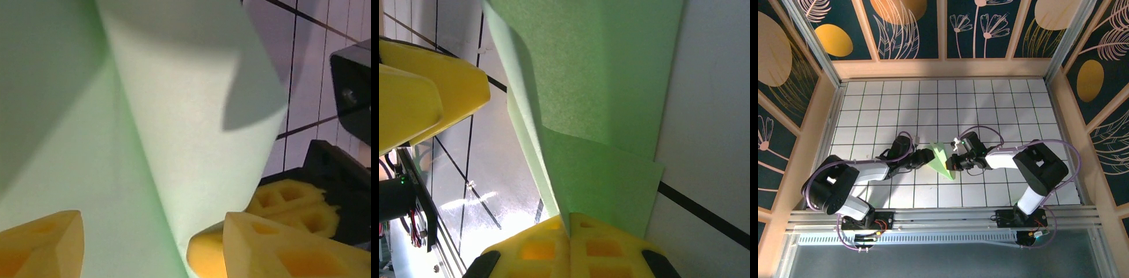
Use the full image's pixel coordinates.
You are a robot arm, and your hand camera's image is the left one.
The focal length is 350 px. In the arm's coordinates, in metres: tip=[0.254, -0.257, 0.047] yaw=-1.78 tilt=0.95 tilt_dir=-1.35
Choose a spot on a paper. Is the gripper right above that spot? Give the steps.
Paper: pixel (87, 109)
Going straight down, the gripper lands at: (63, 194)
Error right in the picture ≈ 0.010 m
Error up in the picture ≈ 0.029 m
Picture right, in the arm's axes = (cos(yaw), sin(yaw)) = (cos(-1.78), sin(-1.78)) = (-0.208, -0.978)
Picture up, in the arm's axes = (-sin(yaw), cos(yaw)) = (0.978, -0.208)
Move = error right × picture right + error up × picture up = 0.010 × (-0.208, -0.978) + 0.029 × (0.978, -0.208) = (0.026, -0.016) m
Target = tip + move = (0.254, -0.257) + (0.026, -0.016) = (0.280, -0.273) m
Distance to move = √(0.026² + (-0.016)²) = 0.031 m
Lined up (within 0.02 m)? 0.031 ≥ 0.02, so no
